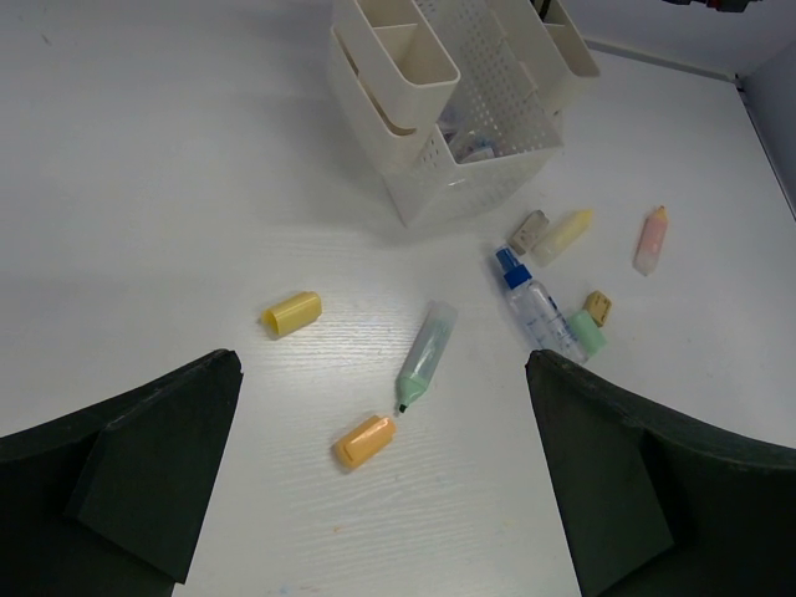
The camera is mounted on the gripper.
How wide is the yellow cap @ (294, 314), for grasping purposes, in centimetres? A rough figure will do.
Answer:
Best guess: 2 cm.
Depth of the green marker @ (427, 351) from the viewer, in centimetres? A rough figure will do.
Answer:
Roughly 40 cm.
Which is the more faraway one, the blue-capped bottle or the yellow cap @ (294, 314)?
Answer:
The blue-capped bottle is the more distant one.
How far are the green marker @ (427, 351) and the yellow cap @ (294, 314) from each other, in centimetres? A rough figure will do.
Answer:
My estimate is 11 cm.
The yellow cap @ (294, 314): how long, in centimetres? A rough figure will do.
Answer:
Looks like 4 cm.
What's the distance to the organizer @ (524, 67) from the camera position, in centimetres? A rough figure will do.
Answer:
Roughly 42 cm from the viewpoint.
